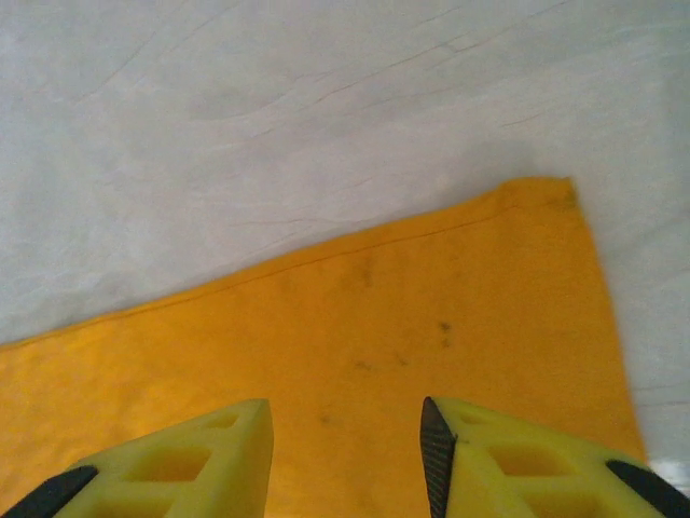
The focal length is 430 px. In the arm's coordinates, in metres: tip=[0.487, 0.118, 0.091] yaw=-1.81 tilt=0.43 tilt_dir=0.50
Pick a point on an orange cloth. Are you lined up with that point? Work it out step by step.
Orange cloth: pixel (475, 301)
Going straight down, the gripper lands at: (402, 324)
Error right in the image ≈ 0.026 m
Error up in the image ≈ 0.011 m
Image right, in the arm's axes = (cos(yaw), sin(yaw)) = (cos(-1.81), sin(-1.81)) = (-0.237, -0.972)
Image up, in the arm's axes = (-sin(yaw), cos(yaw)) = (0.972, -0.237)
Move = error right · image right + error up · image up = 0.026 · (-0.237, -0.972) + 0.011 · (0.972, -0.237) = (0.005, -0.028) m
Target = tip + move = (0.487, 0.118) + (0.005, -0.028) = (0.492, 0.090) m
Distance to move = √(0.005² + (-0.028)²) = 0.028 m
Lined up (within 0.02 m)? 0.028 ≥ 0.02, so no
